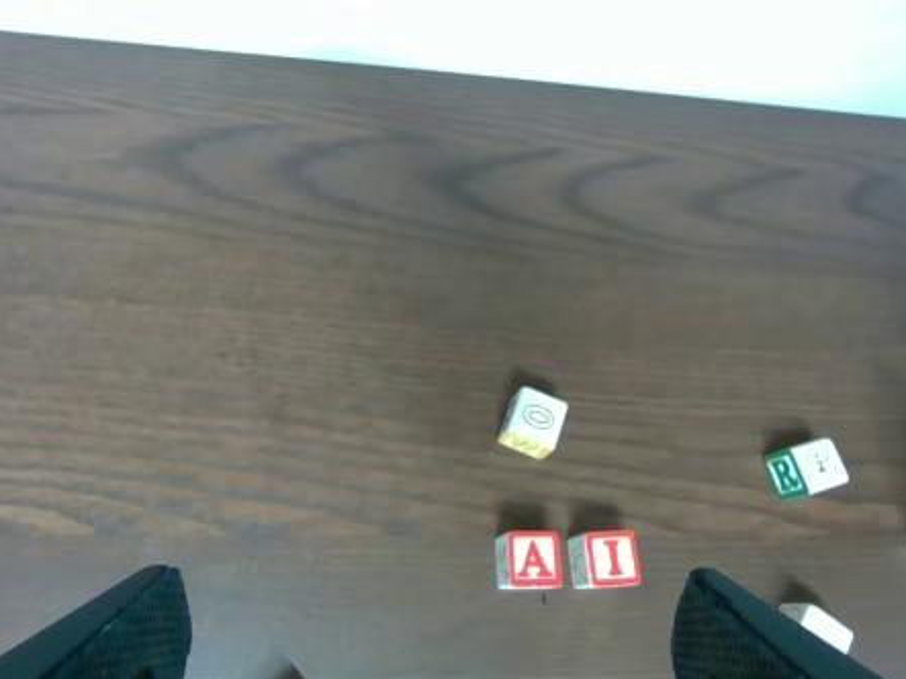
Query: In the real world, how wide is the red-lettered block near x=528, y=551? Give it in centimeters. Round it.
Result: 3 cm
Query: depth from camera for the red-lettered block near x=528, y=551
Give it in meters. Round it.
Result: 0.37 m
